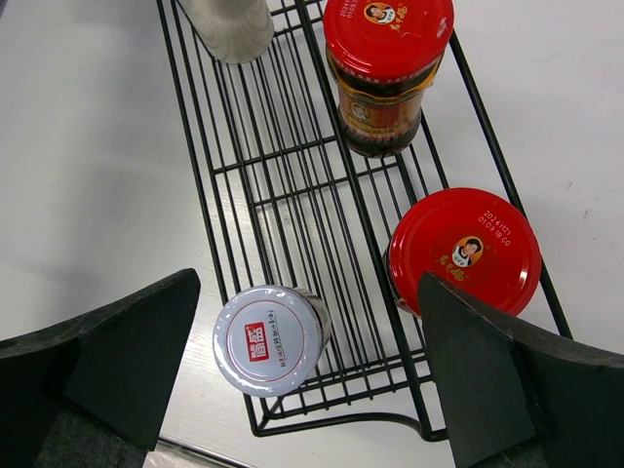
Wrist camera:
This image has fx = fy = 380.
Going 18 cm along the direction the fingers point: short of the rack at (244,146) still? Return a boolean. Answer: True
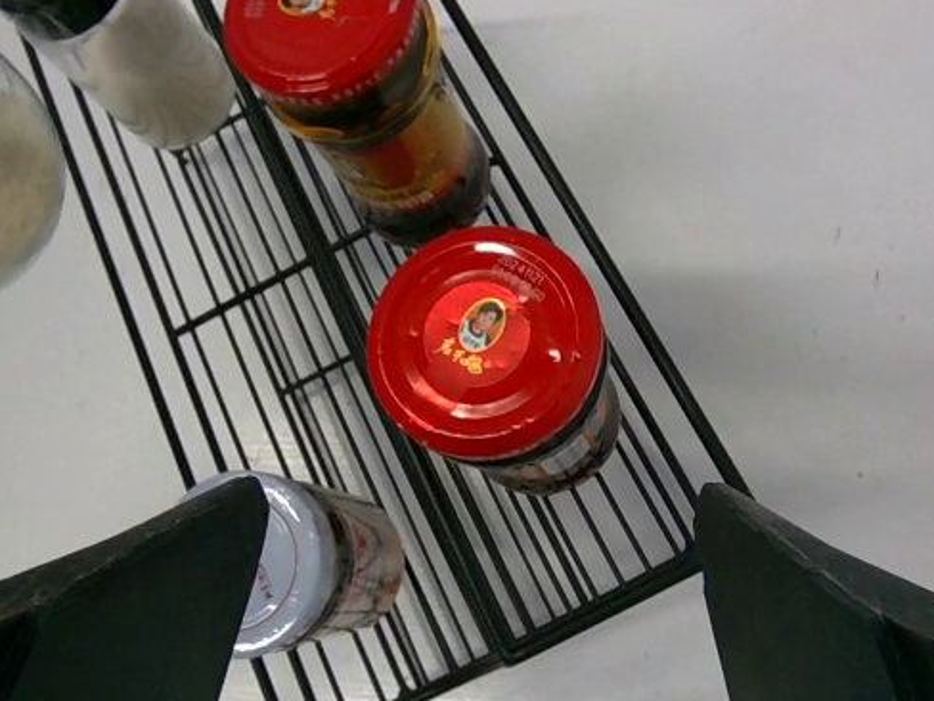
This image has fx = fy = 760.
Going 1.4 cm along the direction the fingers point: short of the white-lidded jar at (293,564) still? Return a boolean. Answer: True
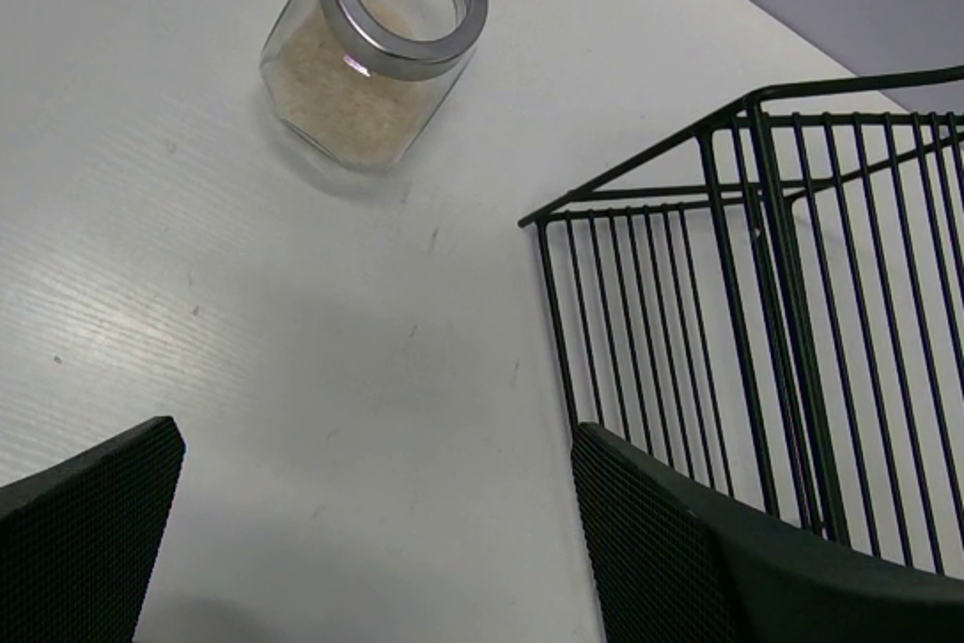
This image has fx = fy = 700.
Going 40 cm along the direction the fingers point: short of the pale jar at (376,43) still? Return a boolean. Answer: False
